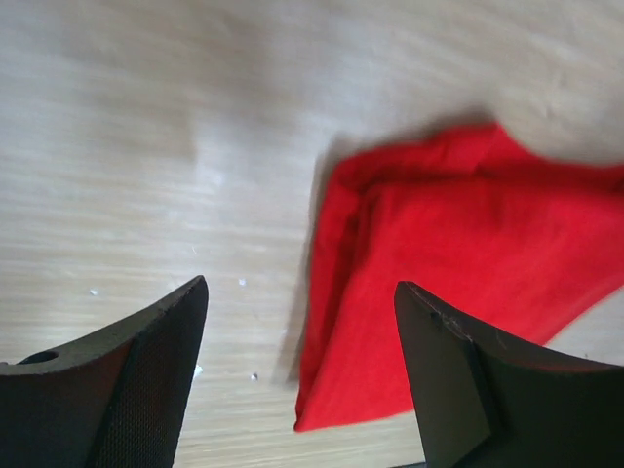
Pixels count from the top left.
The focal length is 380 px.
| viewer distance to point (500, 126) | 8 inches |
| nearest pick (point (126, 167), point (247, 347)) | point (126, 167) |
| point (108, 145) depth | 7 inches |
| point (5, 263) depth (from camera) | 7 inches |
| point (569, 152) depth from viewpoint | 9 inches |
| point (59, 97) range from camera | 6 inches |
